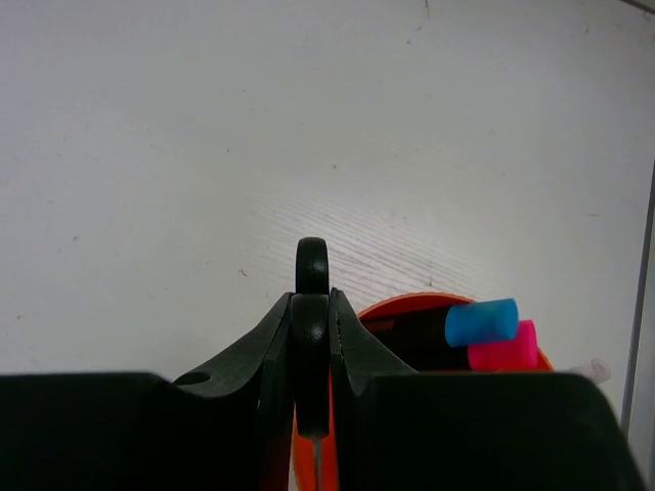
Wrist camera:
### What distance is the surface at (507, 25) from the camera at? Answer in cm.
40.7 cm

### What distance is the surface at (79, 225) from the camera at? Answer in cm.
29.5 cm

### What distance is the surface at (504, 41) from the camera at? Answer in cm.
40.0 cm

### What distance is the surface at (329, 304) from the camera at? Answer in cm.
12.6 cm

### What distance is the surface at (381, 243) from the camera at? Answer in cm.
32.4 cm

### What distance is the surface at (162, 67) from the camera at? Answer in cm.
33.9 cm

